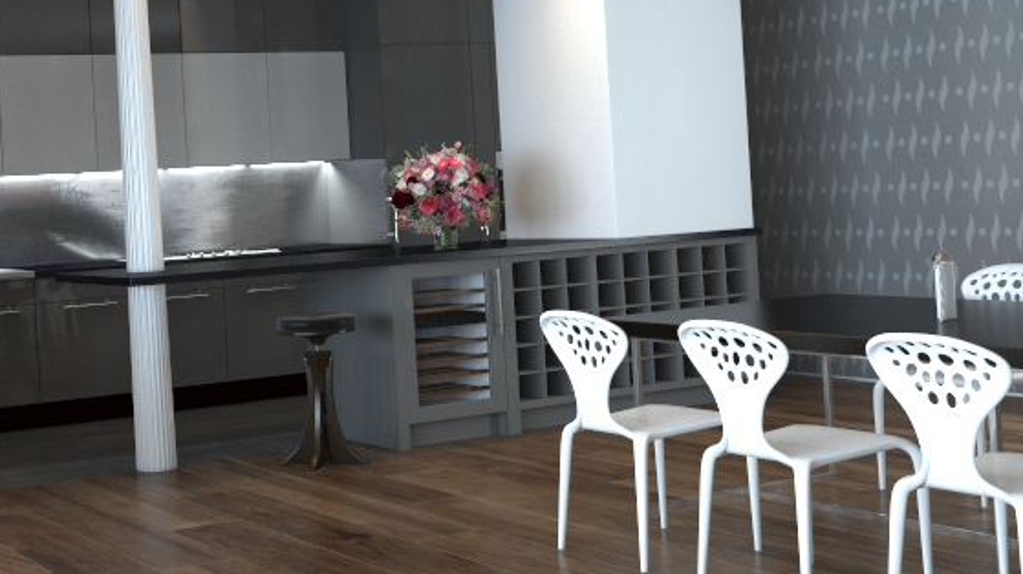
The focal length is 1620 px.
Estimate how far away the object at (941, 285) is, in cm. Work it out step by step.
Edge pixels: (940, 249), (950, 320)
Real span ~ 23.6 cm
Span in the image = sqrt((950 - 940)**2 + (320 - 249)**2) = 72 px
Depth = focal length * real span / span in the image = 1620 * 23.6 / 72 = 531.0 cm
